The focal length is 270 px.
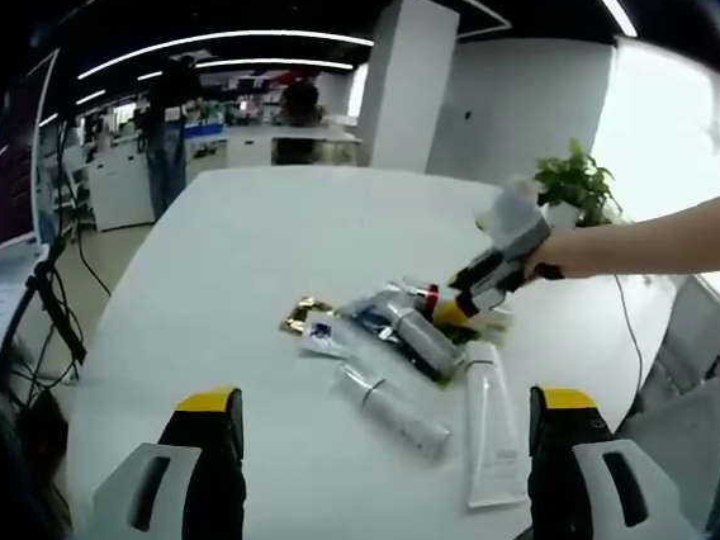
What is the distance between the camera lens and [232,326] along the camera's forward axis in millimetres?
292

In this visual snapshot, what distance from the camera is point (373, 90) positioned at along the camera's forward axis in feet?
7.776

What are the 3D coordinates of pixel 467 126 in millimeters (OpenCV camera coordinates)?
(1270, -1765, 2739)

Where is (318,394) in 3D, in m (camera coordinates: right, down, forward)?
(-0.041, 0.120, 0.238)

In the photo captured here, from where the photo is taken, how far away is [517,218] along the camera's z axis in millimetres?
230

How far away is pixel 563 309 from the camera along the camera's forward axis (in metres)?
0.405

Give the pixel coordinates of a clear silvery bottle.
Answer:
(389,406)

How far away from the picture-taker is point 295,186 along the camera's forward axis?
0.760 m

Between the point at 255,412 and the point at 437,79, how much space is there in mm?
3057

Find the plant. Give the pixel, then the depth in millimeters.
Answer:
(577,181), 728 millimeters

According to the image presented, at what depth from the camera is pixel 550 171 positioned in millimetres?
805

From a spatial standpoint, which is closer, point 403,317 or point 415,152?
point 403,317

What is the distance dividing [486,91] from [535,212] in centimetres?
320.2

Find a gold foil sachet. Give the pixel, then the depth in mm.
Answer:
(304, 312), 329 mm

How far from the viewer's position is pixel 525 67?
180.8 centimetres

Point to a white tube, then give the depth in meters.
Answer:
(492, 422), 0.204 meters

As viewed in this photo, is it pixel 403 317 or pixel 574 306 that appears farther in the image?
pixel 574 306

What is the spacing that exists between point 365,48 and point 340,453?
6140 mm

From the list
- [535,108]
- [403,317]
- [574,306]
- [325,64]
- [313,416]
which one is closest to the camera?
[313,416]

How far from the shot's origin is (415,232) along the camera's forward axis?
0.585 m

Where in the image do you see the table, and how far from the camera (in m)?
[302, 237], 0.496 m

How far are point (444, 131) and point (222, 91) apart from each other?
3839 mm
